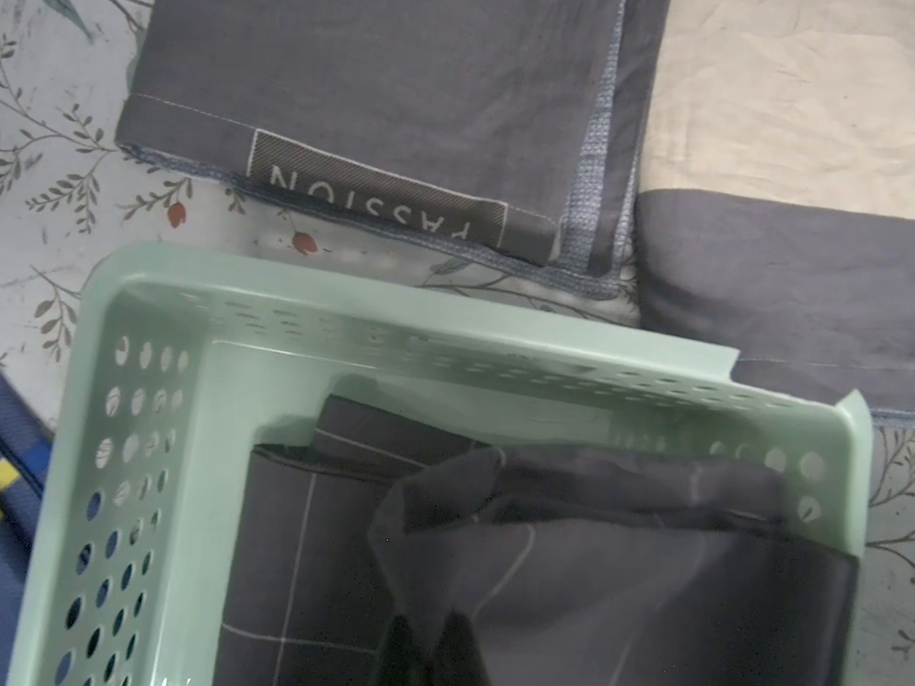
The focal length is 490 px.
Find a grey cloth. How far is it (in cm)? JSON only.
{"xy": [400, 77], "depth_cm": 21.6}
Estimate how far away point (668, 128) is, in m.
0.24
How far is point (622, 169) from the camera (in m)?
0.24
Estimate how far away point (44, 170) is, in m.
0.21
